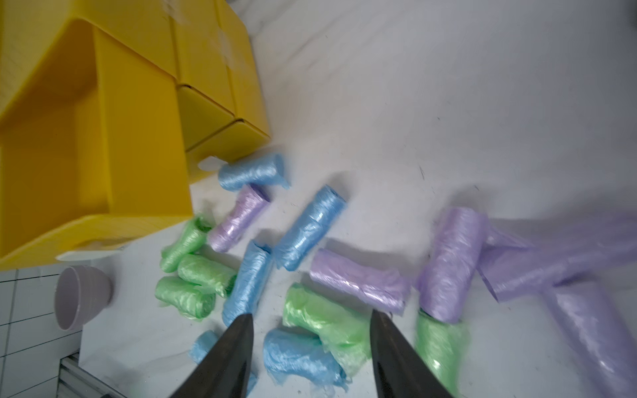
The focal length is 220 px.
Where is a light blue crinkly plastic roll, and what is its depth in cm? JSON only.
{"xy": [255, 268], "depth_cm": 29.2}
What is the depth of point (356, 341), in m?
0.23
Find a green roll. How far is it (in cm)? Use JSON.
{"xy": [202, 271], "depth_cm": 33.0}
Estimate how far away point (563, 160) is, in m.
0.20
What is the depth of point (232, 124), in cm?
27.9
